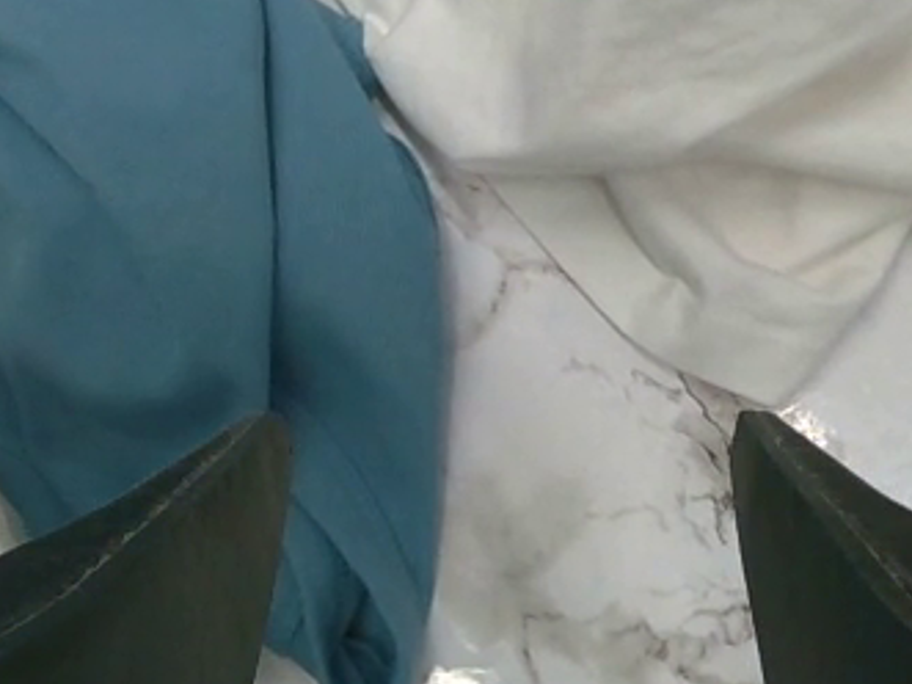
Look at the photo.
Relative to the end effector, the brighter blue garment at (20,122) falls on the left.
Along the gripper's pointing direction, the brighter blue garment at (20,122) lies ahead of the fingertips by 5.0 in.
